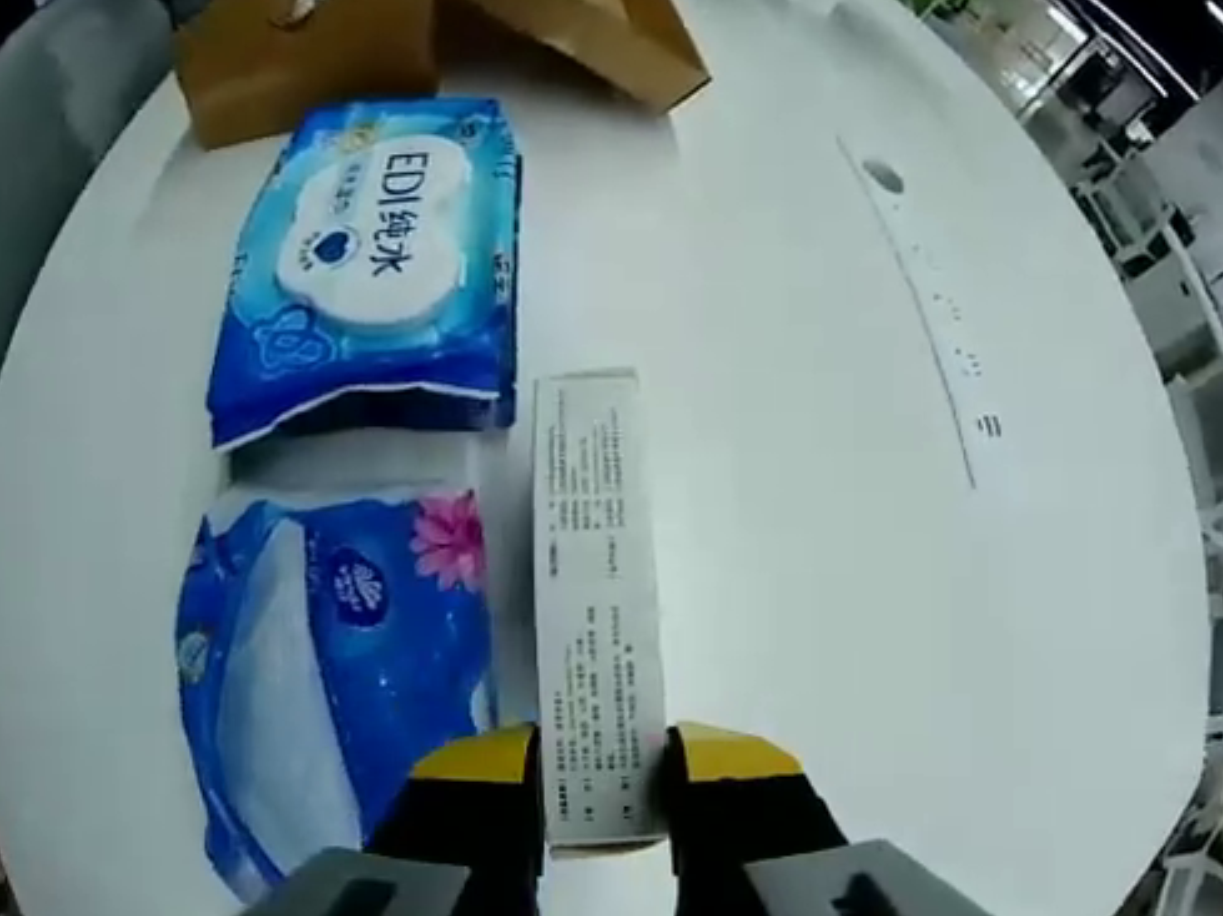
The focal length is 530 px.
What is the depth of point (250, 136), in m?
0.203
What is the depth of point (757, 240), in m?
0.252
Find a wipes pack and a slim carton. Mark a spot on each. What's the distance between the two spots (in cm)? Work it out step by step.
Wipes pack: pixel (375, 258), depth ≈ 16.1 cm
Slim carton: pixel (597, 595), depth ≈ 11.2 cm
Offset in the image plane ≈ 13.4 cm
Depth offset = 16.1 - 11.2 = 4.9 cm
Distance = √(offset in the image plane² + depth offset²) = √(13.4² + 4.9²) = 14.3 cm
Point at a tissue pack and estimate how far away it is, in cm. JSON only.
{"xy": [325, 680], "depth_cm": 11.0}
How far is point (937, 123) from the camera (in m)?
0.400
